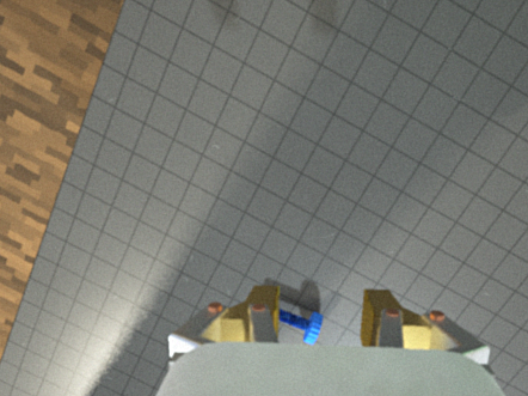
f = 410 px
Going by the hand-eye camera, the hand must shift toward the bolt located at (304, 323) down.
In this image, the depth of the bolt located at (304, 323) is roughly 253 mm.
Distance from the fingertips to the spot at pixel (448, 74): 143 mm.
The spot at pixel (308, 123) sits 111 mm from the gripper's fingertips.
The lateral offset of the bolt located at (304, 323) from the gripper fingertips is 6 mm left.
